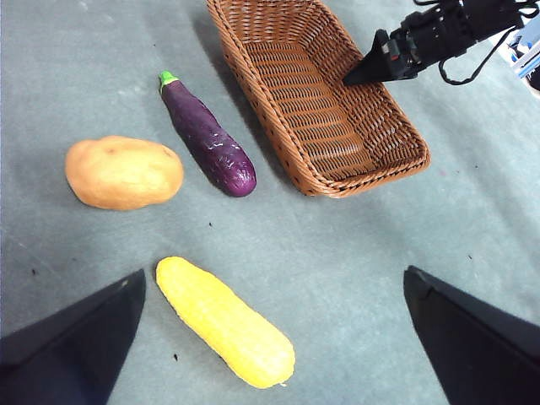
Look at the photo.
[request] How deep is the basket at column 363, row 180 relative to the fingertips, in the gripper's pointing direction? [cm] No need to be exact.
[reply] 25 centimetres
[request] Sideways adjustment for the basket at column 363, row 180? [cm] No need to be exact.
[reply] 9 centimetres to the right
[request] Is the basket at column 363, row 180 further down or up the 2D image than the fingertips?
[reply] up
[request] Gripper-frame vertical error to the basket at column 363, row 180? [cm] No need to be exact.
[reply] 4 centimetres down
